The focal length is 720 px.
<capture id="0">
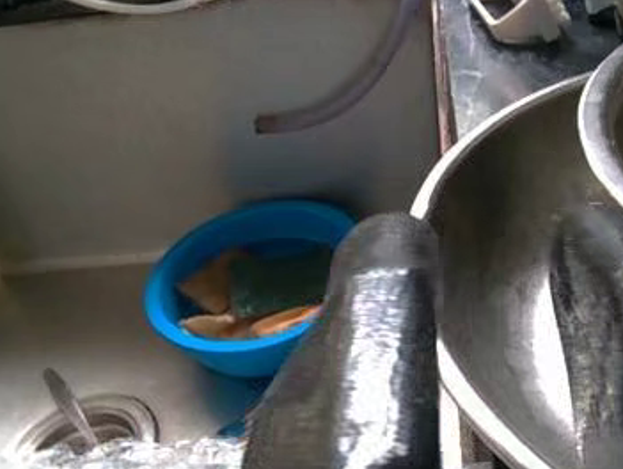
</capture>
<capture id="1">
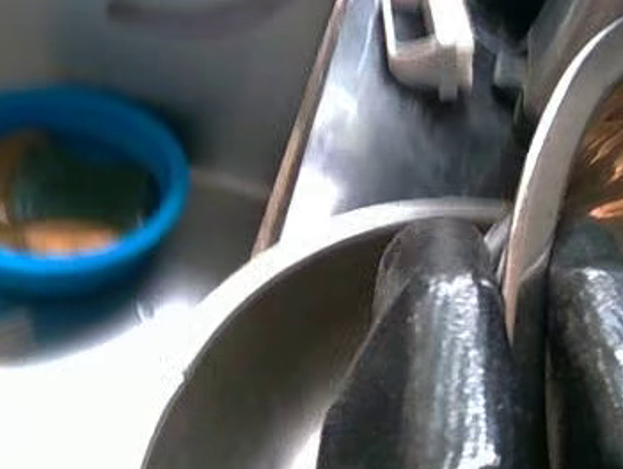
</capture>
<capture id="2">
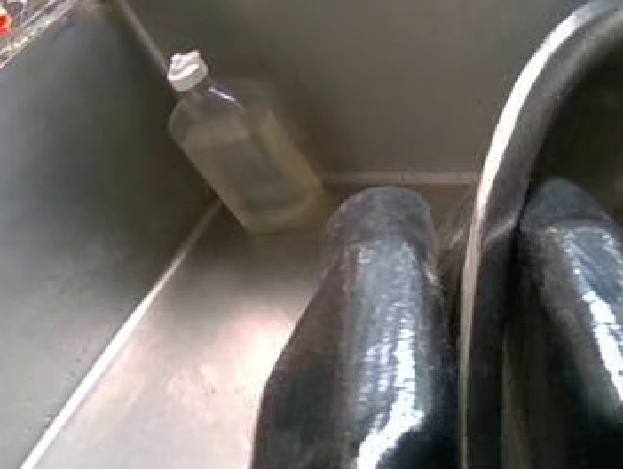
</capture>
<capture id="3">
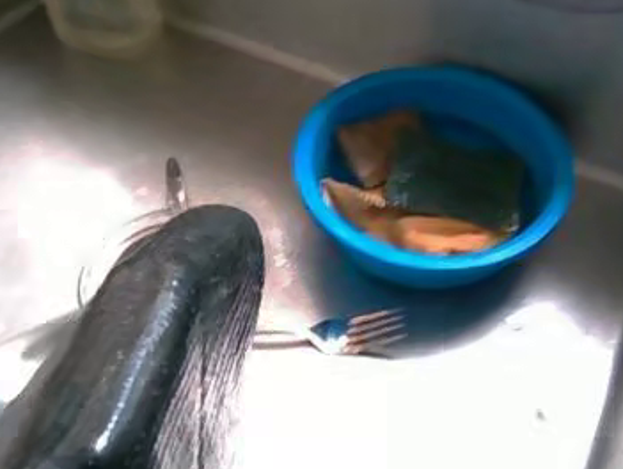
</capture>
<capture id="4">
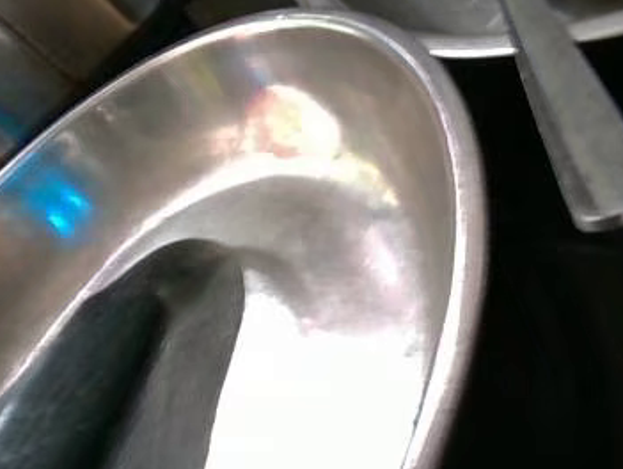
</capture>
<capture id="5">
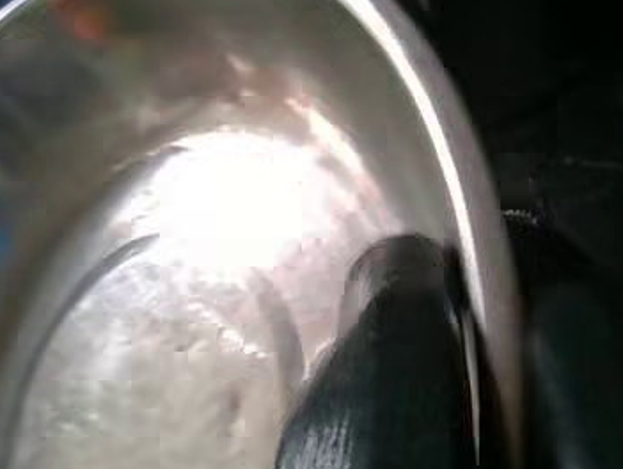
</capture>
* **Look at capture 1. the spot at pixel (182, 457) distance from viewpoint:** 12 cm
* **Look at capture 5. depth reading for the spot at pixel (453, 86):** 9 cm
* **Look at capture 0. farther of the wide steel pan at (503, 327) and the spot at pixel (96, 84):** the spot at pixel (96, 84)
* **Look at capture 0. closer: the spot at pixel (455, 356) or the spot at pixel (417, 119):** the spot at pixel (455, 356)
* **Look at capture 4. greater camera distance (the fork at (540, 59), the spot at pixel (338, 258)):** the spot at pixel (338, 258)
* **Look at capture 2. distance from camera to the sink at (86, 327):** 56 cm
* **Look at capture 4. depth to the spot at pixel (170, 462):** 7 cm
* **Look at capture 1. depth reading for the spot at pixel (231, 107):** 48 cm
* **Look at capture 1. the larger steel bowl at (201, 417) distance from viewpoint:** 13 cm
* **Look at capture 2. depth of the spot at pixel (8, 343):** 51 cm
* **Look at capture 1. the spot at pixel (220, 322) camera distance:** 13 cm
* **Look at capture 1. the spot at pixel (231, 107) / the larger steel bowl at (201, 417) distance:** 37 cm
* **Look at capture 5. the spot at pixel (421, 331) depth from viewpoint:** 7 cm
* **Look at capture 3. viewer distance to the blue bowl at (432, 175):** 42 cm
